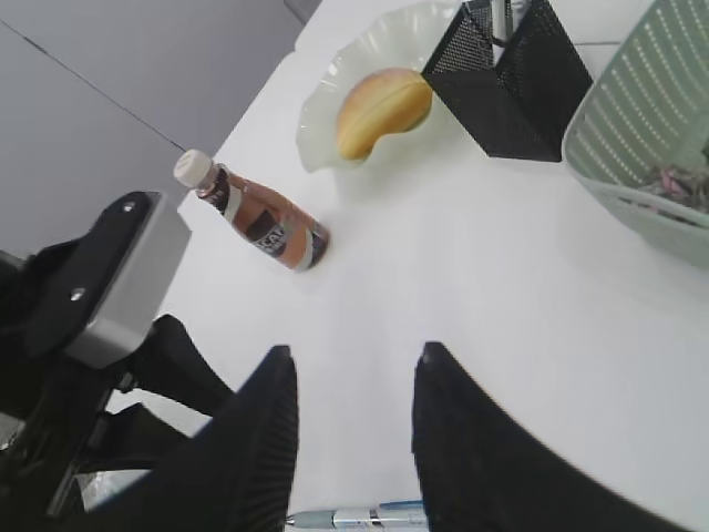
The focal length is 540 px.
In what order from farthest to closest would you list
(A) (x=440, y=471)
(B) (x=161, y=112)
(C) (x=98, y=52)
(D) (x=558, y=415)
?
1. (B) (x=161, y=112)
2. (C) (x=98, y=52)
3. (D) (x=558, y=415)
4. (A) (x=440, y=471)

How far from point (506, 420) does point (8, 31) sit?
1280 millimetres

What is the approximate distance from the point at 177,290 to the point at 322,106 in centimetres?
31.7

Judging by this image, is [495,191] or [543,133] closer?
[543,133]

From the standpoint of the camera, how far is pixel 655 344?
31.4 centimetres

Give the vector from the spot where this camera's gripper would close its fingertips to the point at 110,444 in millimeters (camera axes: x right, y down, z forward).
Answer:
(-94, 52, 92)

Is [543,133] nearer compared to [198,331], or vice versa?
[543,133]

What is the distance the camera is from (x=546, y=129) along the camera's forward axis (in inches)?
15.96

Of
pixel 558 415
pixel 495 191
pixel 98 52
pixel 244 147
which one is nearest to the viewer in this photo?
pixel 558 415

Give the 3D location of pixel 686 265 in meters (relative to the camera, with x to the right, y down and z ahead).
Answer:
(0.195, 0.012, 0.324)

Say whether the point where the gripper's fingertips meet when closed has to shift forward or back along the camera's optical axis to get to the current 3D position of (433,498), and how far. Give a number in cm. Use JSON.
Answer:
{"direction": "back", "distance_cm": 2.1}

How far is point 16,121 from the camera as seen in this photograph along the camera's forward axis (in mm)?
1121

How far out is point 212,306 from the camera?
654mm

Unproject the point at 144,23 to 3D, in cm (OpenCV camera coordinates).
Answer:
(-45.3, -47.3, 117.3)

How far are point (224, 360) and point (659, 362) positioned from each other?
1.371 ft

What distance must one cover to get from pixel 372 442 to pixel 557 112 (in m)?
0.28

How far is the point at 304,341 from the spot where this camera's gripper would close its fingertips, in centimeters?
39.9

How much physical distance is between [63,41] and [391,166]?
2.965ft

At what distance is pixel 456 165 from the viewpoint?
497mm

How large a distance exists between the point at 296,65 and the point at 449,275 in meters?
0.54

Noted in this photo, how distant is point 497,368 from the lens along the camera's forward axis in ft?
1.21

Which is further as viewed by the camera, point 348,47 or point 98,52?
point 98,52

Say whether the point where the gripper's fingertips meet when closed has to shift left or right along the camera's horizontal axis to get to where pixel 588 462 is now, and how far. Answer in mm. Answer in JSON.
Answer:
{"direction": "right", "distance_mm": 130}

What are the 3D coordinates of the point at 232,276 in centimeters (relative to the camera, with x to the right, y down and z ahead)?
(-15.0, 3.9, 65.7)

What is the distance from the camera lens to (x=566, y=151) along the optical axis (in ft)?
1.00

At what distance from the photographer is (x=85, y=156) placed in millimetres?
1210

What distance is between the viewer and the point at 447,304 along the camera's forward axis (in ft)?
1.39
